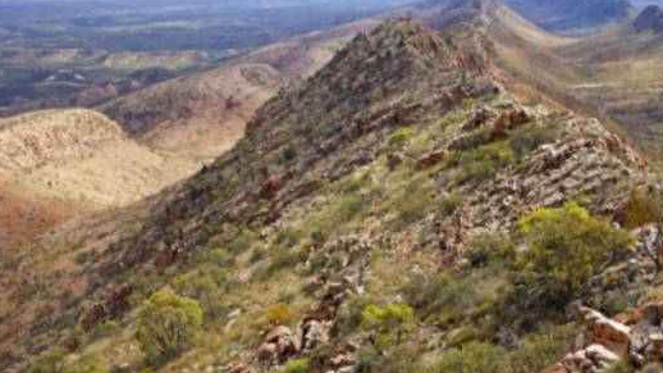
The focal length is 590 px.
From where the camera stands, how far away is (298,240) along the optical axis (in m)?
22.3

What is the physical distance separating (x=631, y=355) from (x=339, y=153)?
24321 millimetres

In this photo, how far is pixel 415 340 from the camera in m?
12.0

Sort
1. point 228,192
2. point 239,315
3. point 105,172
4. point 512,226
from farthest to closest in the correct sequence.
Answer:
point 105,172 > point 228,192 > point 239,315 > point 512,226

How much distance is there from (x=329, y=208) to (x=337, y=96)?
2121cm

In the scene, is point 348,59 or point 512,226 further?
point 348,59

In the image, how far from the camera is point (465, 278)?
509 inches

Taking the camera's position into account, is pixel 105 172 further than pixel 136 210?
Yes

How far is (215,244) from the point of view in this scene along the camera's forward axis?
2688cm

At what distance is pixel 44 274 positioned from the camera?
40.2m

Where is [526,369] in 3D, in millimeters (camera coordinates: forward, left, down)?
(8492, -2754, 2587)

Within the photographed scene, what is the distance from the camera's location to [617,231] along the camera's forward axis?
10998 mm

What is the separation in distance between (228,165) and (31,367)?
2088 centimetres

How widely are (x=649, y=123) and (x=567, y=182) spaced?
244 ft

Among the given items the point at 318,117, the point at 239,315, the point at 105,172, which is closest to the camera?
the point at 239,315

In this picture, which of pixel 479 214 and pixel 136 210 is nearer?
pixel 479 214

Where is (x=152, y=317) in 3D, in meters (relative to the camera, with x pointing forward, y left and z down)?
(17.73, 5.41, 3.96)

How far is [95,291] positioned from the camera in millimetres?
33601

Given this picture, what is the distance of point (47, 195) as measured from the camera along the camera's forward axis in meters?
55.5

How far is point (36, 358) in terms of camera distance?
23.9m

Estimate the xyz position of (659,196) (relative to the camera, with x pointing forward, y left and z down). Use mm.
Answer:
(11219, -6055, 189)

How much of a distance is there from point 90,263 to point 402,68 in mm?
25203

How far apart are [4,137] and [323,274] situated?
5642 centimetres
